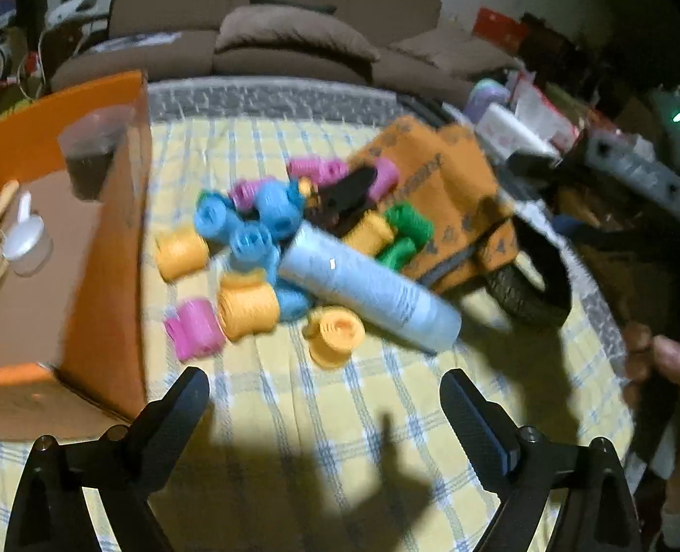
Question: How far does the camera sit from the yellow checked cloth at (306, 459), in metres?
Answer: The depth is 0.138 m.

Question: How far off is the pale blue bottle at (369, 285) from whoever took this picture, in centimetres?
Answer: 17.5 cm.

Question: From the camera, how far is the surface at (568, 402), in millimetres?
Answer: It's roughly 206 mm from the lens.

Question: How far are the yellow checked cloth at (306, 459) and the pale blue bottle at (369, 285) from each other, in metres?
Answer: Just about 0.105 m.

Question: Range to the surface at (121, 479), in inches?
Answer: I'd say 1.7 in.

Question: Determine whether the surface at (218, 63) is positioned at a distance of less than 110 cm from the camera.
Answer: yes

